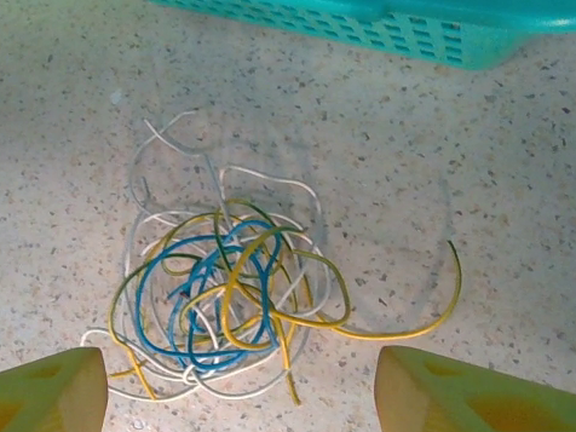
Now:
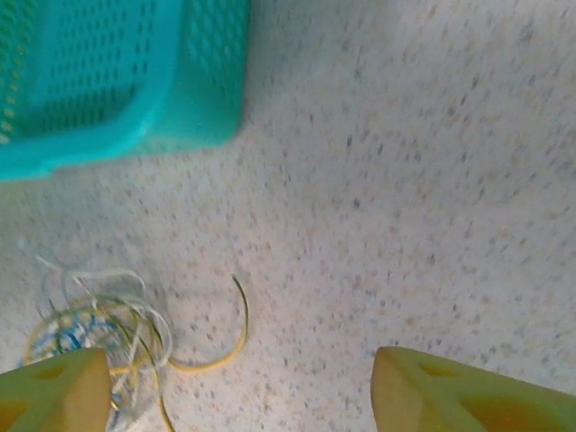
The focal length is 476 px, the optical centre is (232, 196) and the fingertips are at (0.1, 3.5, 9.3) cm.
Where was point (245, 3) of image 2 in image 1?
out of view
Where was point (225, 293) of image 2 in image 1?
[420, 256]
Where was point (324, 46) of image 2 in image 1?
out of view
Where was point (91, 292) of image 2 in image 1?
[211, 190]
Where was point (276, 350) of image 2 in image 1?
[480, 348]
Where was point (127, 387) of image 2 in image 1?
[239, 322]
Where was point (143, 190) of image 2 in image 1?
[325, 87]
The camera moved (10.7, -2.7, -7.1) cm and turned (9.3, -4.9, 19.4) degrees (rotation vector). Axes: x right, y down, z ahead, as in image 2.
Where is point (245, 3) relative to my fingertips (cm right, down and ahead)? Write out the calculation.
In image 1: out of view, so can't triangulate
Estimated depth ≈ 26.8 cm
Right of the camera = (x − centre x) × depth / focal length = (245 − 232) × 26.8 / 476 = 0.7 cm
Down from the camera = (y − centre y) × depth / focal length = (3 − 196) × 26.8 / 476 = -10.9 cm
Offset = (right, down, depth) − fingertips = (0.7, -10.9, 26.8) − (0.1, 3.5, 9.3) = (0.6, -14.4, 17.5) cm
Would closing now pinch that exact spot? no
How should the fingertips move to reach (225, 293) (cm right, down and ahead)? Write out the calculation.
In image 1: (420, 256)
Lens distortion: small
Corrected for the turn = (420, 256) rotated by (-9.3, 4.9, -19.4) degrees = (497, 261)
Disparity in x = 497 − 225 = 272 px
Pixels from centre = 497 − 232 = 265 px
Depth = (focal length × move right − pixels from centre × move ahead) / disparity = (476 × 10.7 − 265 × (-7.1)) / 272 = (5093.2 − (-1881.5)) / 272 = 6974.7 / 272 = 25.6 cm
Right of the camera = (x − centre x) × depth / focal length = (225 − 232) × 25.6 / 476 = -0.4 cm
Down from the camera = (y − centre y) × depth / focal length = (293 − 196) × 25.6 / 476 = 5.2 cm
Offset = (right, down, depth) − fingertips = (-0.4, 5.2, 25.6) − (0.1, 3.5, 9.3) = (-0.5, 1.7, 16.3) cm
Would closing now pinch that exact spot? no
